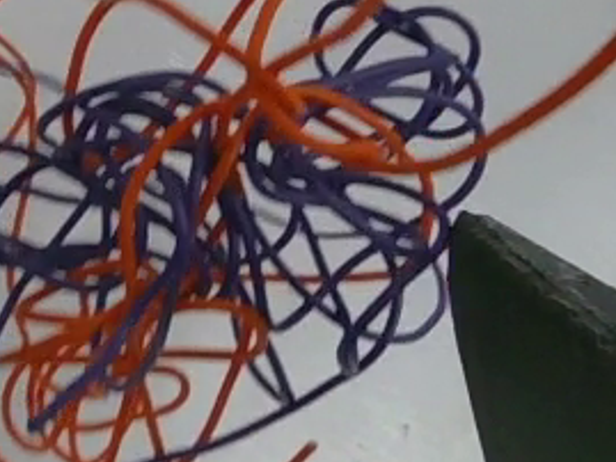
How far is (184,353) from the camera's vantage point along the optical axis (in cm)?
28.8

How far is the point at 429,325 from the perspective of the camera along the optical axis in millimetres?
325

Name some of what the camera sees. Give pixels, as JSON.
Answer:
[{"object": "dense purple-and-orange knot", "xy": [191, 177]}]

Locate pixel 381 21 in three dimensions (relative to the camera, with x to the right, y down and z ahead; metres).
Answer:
(0.025, -0.073, 0.347)

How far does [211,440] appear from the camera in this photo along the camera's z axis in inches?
11.23

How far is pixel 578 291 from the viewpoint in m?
0.115

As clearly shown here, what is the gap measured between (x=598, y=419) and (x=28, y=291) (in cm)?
20.5

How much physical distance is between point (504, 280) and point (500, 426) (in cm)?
1.9

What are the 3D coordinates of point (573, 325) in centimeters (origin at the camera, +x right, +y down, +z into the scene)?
(2.7, 0.9, 10.7)

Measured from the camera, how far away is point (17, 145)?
0.941ft

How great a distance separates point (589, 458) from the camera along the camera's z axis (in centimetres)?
10.4

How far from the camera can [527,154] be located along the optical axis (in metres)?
0.362

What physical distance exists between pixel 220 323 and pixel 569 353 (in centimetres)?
19.5

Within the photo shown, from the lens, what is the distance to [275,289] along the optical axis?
30.7 centimetres
